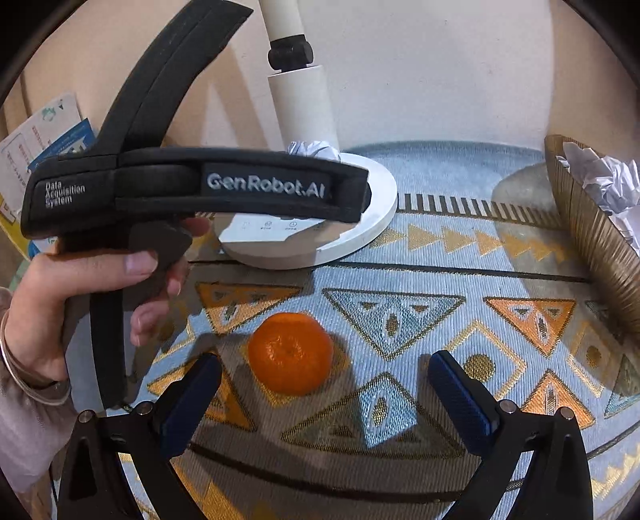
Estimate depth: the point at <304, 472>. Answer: The depth is 3.4 inches.
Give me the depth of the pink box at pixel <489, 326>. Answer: I can't find the pink box in this picture.
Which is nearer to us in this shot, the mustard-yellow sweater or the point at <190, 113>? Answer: The camera can't see the mustard-yellow sweater from here.
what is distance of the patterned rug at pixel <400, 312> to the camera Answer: Depth: 5.2 inches.
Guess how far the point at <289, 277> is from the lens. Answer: Estimated at 6.2 inches.
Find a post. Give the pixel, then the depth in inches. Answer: <302, 108>, 6.0 inches
